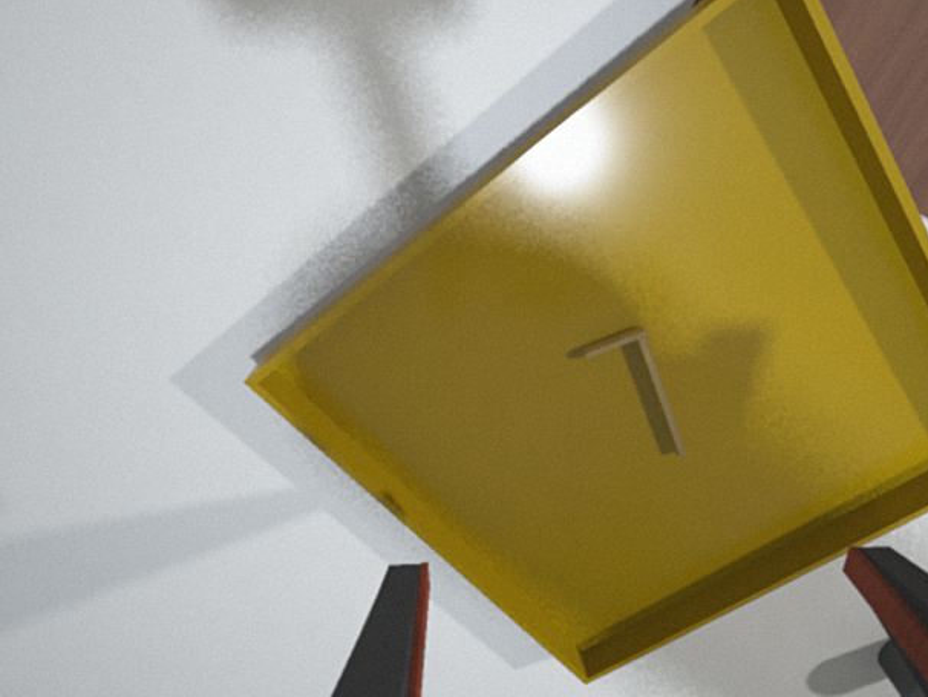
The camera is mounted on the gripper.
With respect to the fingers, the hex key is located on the right.
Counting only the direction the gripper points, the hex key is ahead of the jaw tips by 2.7 inches.
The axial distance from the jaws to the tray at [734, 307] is 2.8 inches.
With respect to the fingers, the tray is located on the right.
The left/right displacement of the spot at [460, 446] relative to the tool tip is 1.6 inches left.
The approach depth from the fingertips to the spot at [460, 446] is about 2.9 inches.
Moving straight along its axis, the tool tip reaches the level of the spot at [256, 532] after 3.2 inches.
